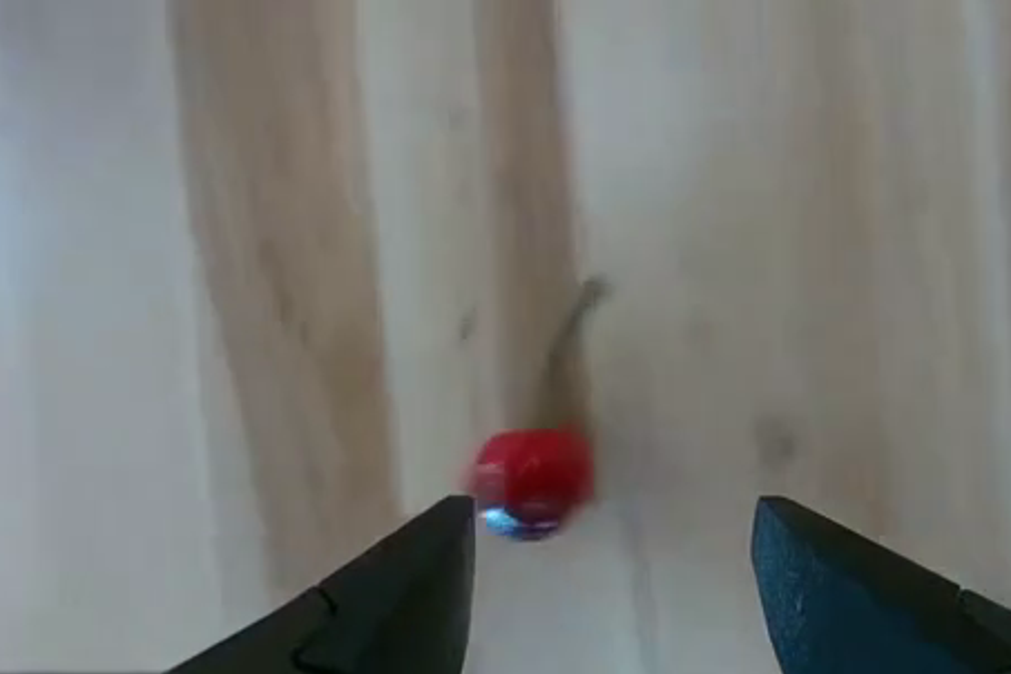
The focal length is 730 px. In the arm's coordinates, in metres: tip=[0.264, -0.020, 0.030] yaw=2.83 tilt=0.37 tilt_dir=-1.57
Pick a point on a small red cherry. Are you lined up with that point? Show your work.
Small red cherry: at (530, 474)
Spot straight below the gripper: (637, 498)
Offset right in the picture ~ -0.022 m
Offset up in the picture ~ 0.006 m
Picture right, in the arm's axes = (cos(yaw), sin(yaw)) = (cos(2.83), sin(2.83)) = (-0.952, 0.307)
Picture up, in the arm's axes = (-sin(yaw), cos(yaw)) = (-0.307, -0.952)
Move = offset right * picture right + offset up * picture up = -0.022 * (-0.952, 0.307) + 0.006 * (-0.307, -0.952) = (0.019, -0.012) m
Target = tip + move = (0.264, -0.020) + (0.019, -0.012) = (0.283, -0.032) m
Distance to move = sqrt(0.019**2 + (-0.012)**2) = 0.022 m
Lined up (within 0.02 m)? 0.022 >= 0.02, so no
